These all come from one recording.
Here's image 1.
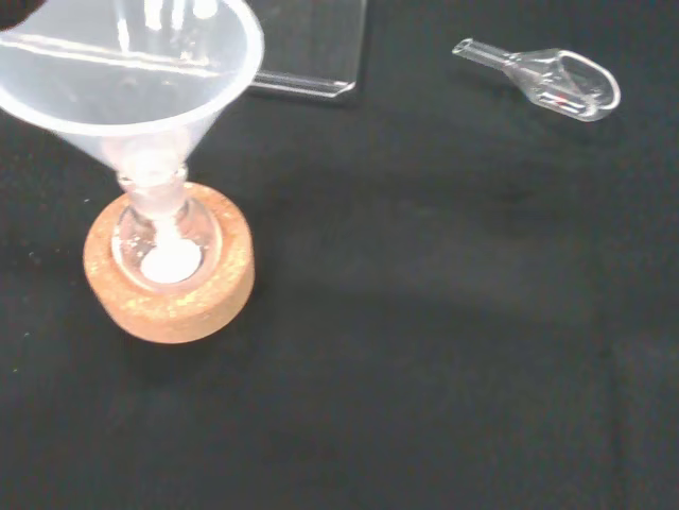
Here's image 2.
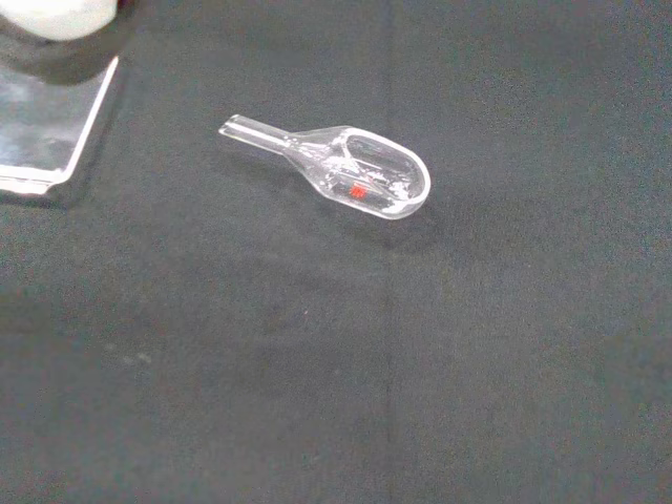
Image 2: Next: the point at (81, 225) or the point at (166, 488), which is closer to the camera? The point at (166, 488)
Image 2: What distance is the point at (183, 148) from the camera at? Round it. 32 cm
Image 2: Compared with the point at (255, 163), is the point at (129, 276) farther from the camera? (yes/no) No
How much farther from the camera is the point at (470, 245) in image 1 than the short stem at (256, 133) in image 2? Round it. 5 cm
